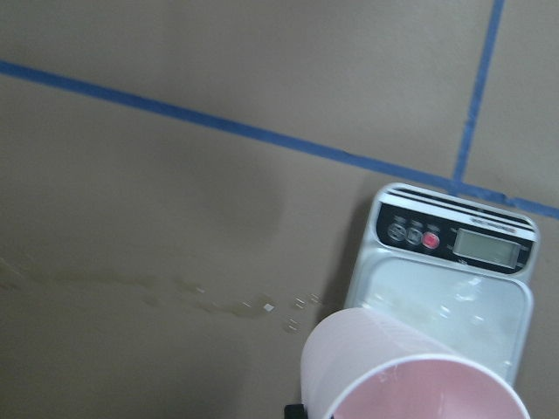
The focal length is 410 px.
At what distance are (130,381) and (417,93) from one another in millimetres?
332

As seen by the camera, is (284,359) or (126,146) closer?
(126,146)

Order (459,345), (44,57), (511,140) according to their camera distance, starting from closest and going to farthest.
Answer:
(44,57), (459,345), (511,140)

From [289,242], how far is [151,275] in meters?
0.11

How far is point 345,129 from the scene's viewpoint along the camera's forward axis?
334 millimetres

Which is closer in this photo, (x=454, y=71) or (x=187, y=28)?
(x=187, y=28)

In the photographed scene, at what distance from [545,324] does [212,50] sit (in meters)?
0.38

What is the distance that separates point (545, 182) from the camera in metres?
0.36

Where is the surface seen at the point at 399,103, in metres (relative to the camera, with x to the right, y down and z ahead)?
(0.100, -0.090, 0.339)

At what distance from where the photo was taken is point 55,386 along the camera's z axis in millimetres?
315

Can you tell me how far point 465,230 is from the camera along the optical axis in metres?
0.34

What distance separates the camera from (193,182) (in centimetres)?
32.1

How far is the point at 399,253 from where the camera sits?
1.073ft

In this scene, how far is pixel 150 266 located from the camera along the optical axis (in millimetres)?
320

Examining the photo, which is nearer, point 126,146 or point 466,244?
point 126,146

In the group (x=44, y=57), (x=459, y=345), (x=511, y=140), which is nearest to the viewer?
(x=44, y=57)

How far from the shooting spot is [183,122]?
317 mm

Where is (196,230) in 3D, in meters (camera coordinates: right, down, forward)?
(-0.067, 0.015, 0.323)

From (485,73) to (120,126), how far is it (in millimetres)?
304

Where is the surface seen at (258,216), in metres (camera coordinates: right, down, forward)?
(-0.017, 0.003, 0.329)

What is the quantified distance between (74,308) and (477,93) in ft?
1.23

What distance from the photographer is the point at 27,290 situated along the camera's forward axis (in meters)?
0.31

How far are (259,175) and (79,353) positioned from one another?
19.8 centimetres
